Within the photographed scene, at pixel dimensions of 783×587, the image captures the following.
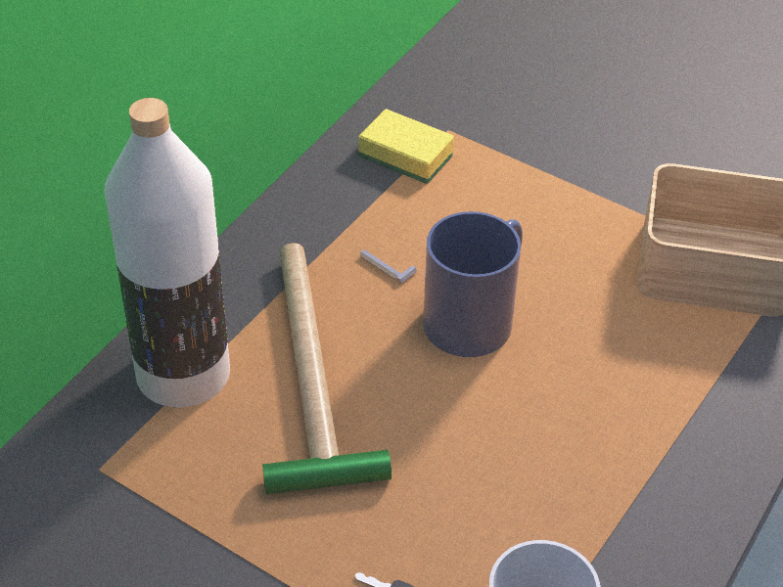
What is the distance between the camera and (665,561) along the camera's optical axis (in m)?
1.22

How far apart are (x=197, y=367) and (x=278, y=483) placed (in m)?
0.13

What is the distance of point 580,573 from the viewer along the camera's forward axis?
1.11 meters

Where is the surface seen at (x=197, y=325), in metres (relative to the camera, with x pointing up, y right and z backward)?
(-0.028, -0.169, -1.254)

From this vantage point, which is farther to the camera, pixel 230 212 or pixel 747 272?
pixel 230 212

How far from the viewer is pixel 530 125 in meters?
1.62

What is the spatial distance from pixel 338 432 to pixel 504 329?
0.625 feet

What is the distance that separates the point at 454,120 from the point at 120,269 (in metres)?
0.53

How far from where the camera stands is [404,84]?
1665 mm

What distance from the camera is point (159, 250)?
1.18 meters

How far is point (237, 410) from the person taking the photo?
4.332ft

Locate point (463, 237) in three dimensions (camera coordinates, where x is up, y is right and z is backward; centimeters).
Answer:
(5.4, 6.8, -137.2)

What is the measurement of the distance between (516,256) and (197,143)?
1.922 ft

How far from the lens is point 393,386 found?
1.34 meters

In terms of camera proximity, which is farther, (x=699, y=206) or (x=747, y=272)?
(x=699, y=206)

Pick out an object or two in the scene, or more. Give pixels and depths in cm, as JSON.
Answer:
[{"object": "sponge", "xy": [406, 146], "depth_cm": 154.0}, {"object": "hex key", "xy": [388, 268], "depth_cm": 144.1}]

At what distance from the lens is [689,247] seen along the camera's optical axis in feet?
4.51
